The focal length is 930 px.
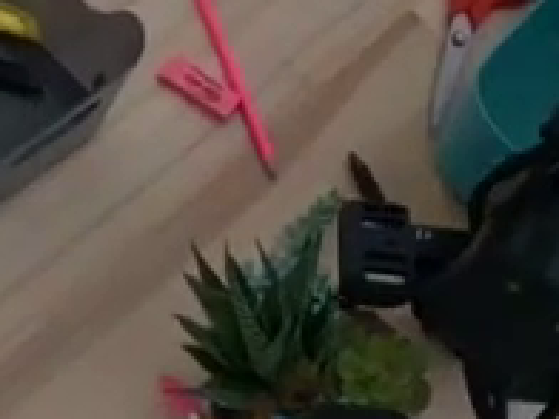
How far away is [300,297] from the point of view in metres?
0.425

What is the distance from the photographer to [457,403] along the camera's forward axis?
545 millimetres

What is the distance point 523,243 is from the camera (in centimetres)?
34.7

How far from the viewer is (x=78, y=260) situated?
0.505 metres

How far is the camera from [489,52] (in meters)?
0.636

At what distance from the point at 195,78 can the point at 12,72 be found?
0.354ft

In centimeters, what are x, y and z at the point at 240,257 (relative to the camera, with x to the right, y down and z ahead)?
(-2.3, 2.9, 53.9)

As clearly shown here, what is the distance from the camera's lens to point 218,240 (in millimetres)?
538

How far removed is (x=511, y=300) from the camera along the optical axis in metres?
0.351

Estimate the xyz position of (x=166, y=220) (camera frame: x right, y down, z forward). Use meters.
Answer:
(-0.065, 0.008, 0.533)

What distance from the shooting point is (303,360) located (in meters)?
0.413

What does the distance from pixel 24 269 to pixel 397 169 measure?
0.247 metres

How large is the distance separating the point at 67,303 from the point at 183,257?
0.072m

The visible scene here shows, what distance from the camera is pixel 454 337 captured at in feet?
1.237

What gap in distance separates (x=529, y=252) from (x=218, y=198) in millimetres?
245

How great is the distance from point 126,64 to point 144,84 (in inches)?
2.42

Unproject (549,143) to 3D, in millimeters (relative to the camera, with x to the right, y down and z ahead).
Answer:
(105, -25, 365)

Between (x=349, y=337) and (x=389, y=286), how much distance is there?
0.106 feet
